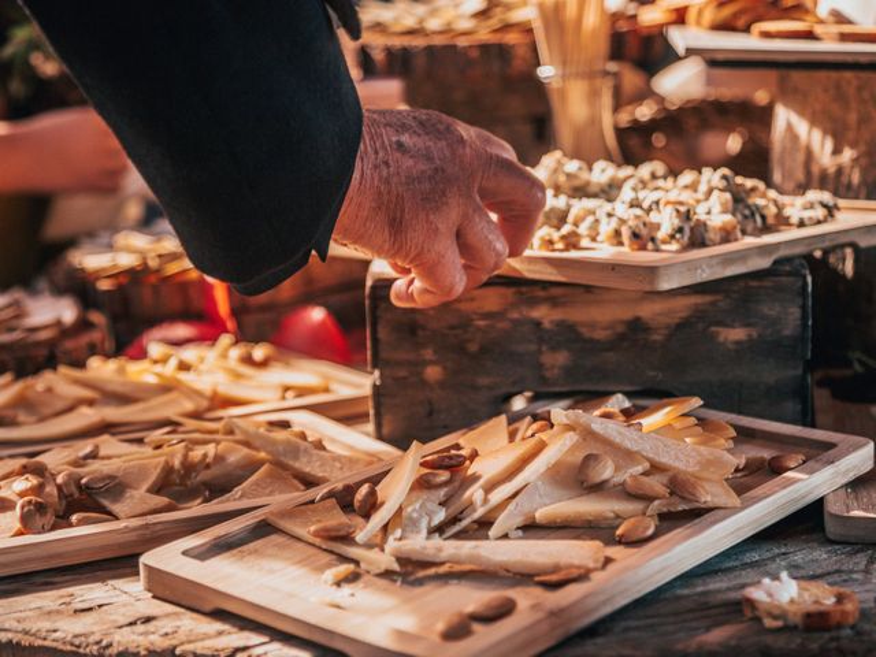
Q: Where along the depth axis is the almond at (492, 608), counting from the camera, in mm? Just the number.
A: 784
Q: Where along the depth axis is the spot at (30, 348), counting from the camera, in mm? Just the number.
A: 1358
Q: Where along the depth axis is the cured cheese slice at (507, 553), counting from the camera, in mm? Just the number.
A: 822
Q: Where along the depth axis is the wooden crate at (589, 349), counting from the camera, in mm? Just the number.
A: 1071
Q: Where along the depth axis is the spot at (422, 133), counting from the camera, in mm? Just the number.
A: 946
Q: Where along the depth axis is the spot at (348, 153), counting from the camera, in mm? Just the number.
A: 890
